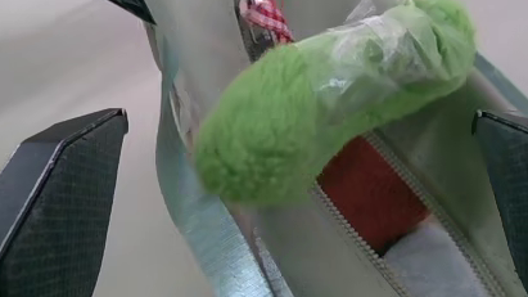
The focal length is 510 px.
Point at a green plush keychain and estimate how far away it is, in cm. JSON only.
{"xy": [321, 90], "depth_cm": 11.5}
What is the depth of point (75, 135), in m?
0.08
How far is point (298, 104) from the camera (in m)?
0.11
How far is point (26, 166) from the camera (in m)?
0.07
